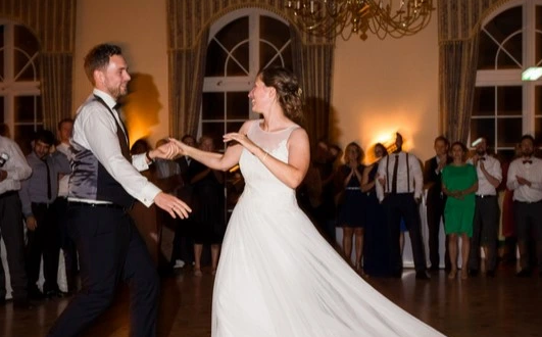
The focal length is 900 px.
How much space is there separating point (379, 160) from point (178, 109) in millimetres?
3044

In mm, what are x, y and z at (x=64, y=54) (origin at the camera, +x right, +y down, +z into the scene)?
(-2856, -1576, 12483)

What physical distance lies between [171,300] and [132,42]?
17.6 feet

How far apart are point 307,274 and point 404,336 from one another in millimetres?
608

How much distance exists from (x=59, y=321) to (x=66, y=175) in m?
4.21

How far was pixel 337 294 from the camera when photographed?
14.2 feet

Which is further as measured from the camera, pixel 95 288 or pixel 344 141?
pixel 344 141

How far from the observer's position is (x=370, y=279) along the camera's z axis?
9876 mm

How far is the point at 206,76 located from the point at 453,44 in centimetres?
340

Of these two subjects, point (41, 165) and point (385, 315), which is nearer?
point (385, 315)

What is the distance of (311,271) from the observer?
428 cm

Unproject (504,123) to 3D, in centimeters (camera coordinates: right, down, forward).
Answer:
(304, -59, 1182)

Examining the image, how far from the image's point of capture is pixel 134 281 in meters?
4.41

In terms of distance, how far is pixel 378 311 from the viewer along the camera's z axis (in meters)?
4.41

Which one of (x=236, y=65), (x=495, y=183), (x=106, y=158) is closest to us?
(x=106, y=158)

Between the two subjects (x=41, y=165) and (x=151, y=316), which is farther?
(x=41, y=165)

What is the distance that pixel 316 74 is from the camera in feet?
38.7

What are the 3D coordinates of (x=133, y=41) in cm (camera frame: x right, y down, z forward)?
(-190, -175, 1243)

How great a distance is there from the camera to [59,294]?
8.41 m

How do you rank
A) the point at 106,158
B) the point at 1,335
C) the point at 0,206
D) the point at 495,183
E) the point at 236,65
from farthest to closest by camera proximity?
1. the point at 236,65
2. the point at 495,183
3. the point at 0,206
4. the point at 1,335
5. the point at 106,158

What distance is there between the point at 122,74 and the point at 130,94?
26.3 ft

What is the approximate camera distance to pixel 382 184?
10.4 meters

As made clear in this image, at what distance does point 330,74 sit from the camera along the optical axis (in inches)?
464
